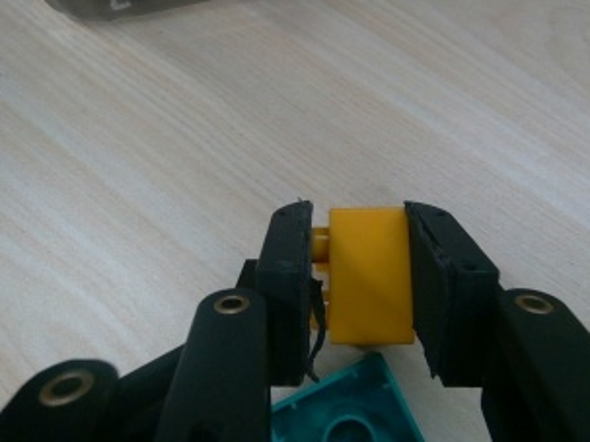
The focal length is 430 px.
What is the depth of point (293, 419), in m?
0.097
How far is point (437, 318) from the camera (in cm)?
7.7
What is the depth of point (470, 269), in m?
0.073
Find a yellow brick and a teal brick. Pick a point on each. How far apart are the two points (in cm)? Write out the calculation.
Yellow brick: at (370, 271), depth ≈ 9.2 cm
Teal brick: at (349, 407), depth ≈ 10.0 cm
Difference across the image ≈ 3.4 cm
Depth difference = 10.0 - 9.2 = 0.8 cm
Straight-line distance = sqrt(difference across the image^2 + depth difference^2) = sqrt(3.4^2 + 0.8^2) = 3.5 cm
